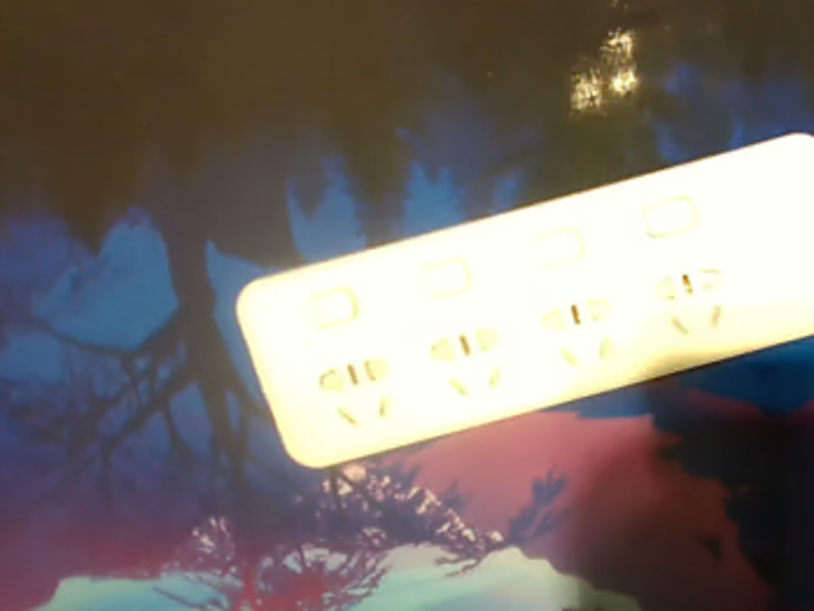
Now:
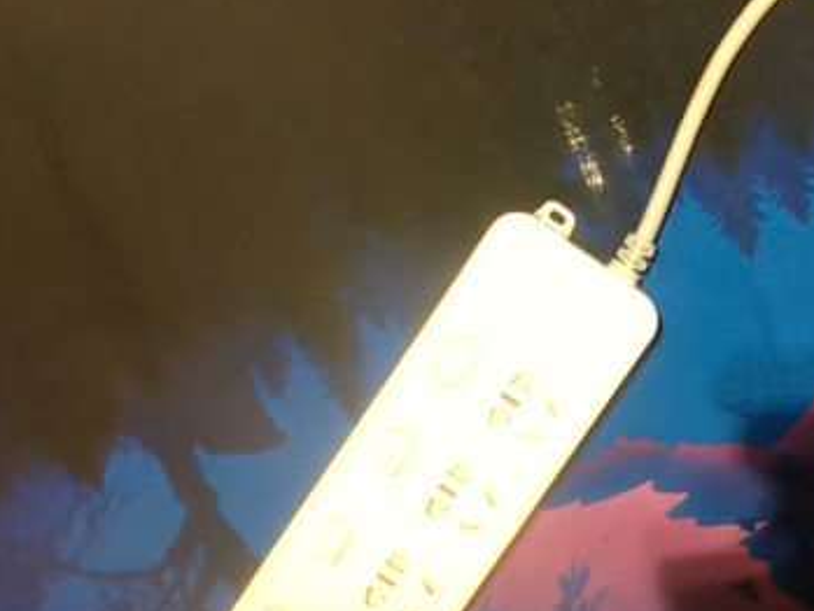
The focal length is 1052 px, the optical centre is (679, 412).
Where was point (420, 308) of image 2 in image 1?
[478, 174]
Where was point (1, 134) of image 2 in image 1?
out of view
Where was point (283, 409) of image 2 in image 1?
[307, 231]
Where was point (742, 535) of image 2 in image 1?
[723, 493]
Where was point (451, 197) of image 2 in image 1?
[543, 71]
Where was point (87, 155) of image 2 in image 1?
out of view
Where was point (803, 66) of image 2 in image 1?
out of view
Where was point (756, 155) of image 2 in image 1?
out of view
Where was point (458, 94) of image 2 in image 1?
out of view
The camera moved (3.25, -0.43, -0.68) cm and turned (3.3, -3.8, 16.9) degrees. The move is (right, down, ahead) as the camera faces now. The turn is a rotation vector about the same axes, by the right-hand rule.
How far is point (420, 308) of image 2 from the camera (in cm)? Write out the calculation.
Match in image 1: (478, 174)
Lens distortion: small
With the camera's turn undone = (478, 174) rotated by (-3.3, 3.8, -16.9) degrees = (500, 295)
Disparity in x = 500 − 420 = 80 px
Pixels from centre = 500 − 679 = -179 px
Depth = (focal length × move right − pixels from centre × move ahead) / disparity = (1052 × 3.25 − (-179) × (-0.68)) / 80 = (3419 − 121.72) / 80 = 3297.28 / 80 = 41.2 cm
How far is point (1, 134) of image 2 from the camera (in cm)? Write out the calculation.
Match in image 1: out of view, so can't triangulate
Depth ≈ 40.1 cm
